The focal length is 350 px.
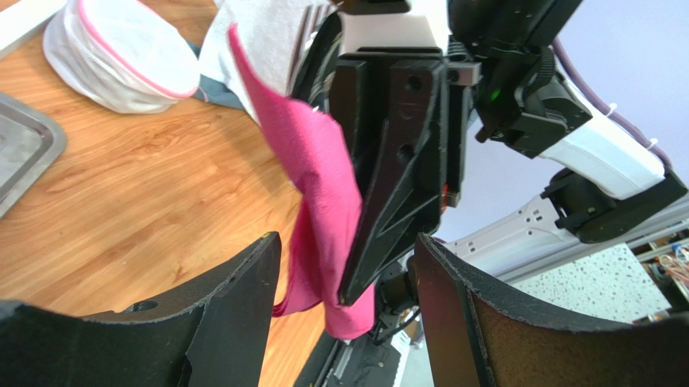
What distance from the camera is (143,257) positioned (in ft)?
1.306

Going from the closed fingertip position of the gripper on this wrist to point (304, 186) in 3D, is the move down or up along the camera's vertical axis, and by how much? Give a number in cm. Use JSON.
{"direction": "up", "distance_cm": 2.3}

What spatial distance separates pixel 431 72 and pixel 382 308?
535mm

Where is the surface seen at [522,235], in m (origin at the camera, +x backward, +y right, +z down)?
(-0.489, 0.243, 0.055)

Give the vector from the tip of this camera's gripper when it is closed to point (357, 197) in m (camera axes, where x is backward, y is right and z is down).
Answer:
(-0.019, 0.004, -0.019)

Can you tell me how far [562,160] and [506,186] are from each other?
50.6 cm

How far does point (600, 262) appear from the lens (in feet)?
7.364

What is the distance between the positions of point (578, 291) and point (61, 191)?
9.069 feet

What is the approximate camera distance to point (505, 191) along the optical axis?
0.812 m

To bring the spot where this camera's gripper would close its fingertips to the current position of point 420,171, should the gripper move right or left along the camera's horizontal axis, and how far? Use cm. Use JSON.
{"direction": "right", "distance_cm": 4.0}

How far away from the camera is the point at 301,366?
47.2 cm

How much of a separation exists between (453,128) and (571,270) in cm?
261.0

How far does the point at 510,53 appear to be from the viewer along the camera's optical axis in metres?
0.219

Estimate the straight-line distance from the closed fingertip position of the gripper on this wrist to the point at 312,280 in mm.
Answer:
35

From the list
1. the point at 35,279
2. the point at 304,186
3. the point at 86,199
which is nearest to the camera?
the point at 304,186

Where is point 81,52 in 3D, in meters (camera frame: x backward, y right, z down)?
(-0.398, -0.308, -0.166)

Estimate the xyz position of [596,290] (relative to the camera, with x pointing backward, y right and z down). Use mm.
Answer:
(-2280, 1627, 618)

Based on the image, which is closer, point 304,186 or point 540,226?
point 304,186

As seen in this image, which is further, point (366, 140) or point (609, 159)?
point (609, 159)

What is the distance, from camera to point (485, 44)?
0.706ft

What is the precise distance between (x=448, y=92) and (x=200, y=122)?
19.10 inches

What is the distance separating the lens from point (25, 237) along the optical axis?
1.086 feet

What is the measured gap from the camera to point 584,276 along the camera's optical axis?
2.290m

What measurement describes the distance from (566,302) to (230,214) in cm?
257.8

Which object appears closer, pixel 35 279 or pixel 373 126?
pixel 373 126

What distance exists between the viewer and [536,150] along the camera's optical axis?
278mm

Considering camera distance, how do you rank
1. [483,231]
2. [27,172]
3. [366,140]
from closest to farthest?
1. [366,140]
2. [27,172]
3. [483,231]
